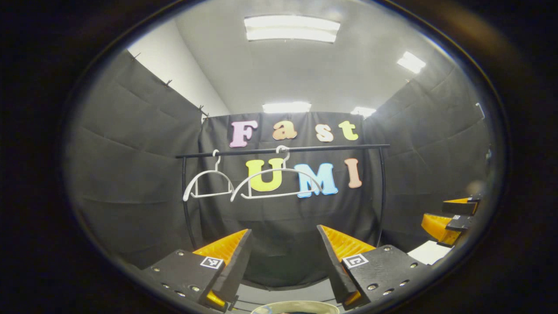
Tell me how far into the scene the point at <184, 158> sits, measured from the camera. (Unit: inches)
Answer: 21.5
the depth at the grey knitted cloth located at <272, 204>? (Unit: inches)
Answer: Grey knitted cloth not found
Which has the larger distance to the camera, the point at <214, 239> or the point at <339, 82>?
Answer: point at <339, 82>
